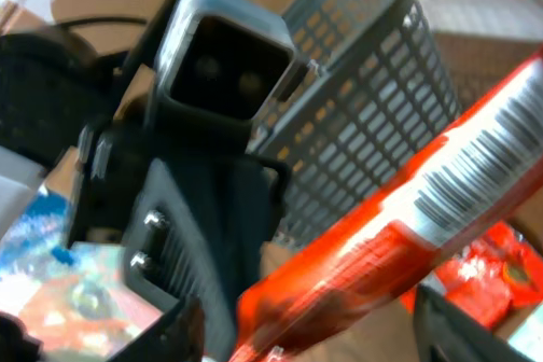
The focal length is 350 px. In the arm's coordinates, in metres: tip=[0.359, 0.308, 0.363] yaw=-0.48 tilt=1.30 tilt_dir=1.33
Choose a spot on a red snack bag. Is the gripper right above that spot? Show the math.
Red snack bag: pixel (492, 158)
Spot straight below the gripper: (298, 319)
Error right in the picture ≈ 0.060 m
Error up in the picture ≈ 0.006 m
Picture right, in the arm's axes = (cos(yaw), sin(yaw)) = (cos(-0.48), sin(-0.48)) = (0.887, -0.462)
Picture up, in the arm's axes = (-sin(yaw), cos(yaw)) = (0.462, 0.887)
Move = error right * picture right + error up * picture up = 0.060 * (0.887, -0.462) + 0.006 * (0.462, 0.887) = (0.056, -0.022) m
Goal = tip + move = (0.359, 0.308) + (0.056, -0.022) = (0.415, 0.286) m
Length of the move = sqrt(0.056^2 + (-0.022)^2) = 0.060 m
Lined up (within 0.02 m)? 0.060 >= 0.02, so no
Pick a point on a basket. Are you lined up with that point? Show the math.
Basket: pixel (373, 111)
Spot straight below the gripper: (298, 319)
Error right in the picture ≈ -0.027 m, after correcting for the viewing angle (in raw pixels, the point is right of the landing spot)
Error up in the picture ≈ 0.340 m
Picture right, in the arm's axes = (cos(yaw), sin(yaw)) = (cos(-0.48), sin(-0.48)) = (0.887, -0.462)
Picture up, in the arm's axes = (-sin(yaw), cos(yaw)) = (0.462, 0.887)
Move = error right * picture right + error up * picture up = -0.027 * (0.887, -0.462) + 0.340 * (0.462, 0.887) = (0.133, 0.314) m
Goal = tip + move = (0.359, 0.308) + (0.133, 0.314) = (0.492, 0.622) m
Length of the move = sqrt(0.133^2 + 0.314^2) = 0.341 m
Lined up (within 0.02 m)? 0.341 >= 0.02, so no
